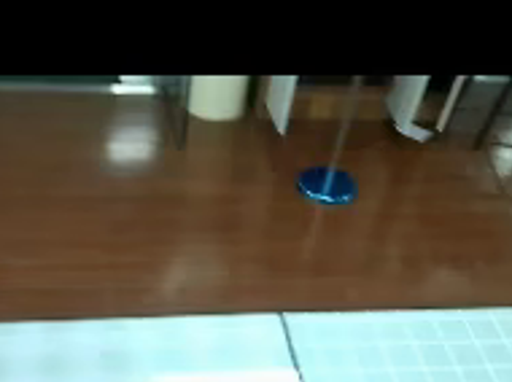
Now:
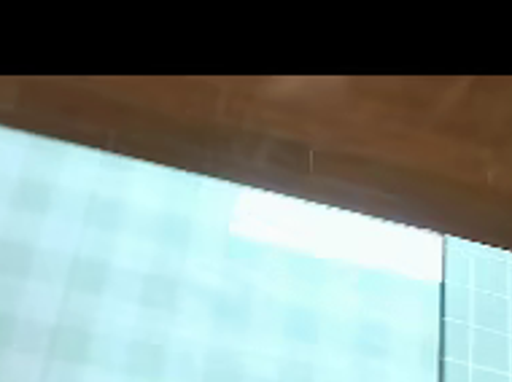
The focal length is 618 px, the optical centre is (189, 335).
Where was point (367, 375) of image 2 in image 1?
out of view
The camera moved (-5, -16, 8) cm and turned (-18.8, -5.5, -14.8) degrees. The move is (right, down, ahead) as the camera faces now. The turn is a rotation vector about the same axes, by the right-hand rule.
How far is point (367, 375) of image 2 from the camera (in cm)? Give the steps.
Same point in image 1: out of view, so can't triangulate
Estimated depth ≈ 68.3 cm
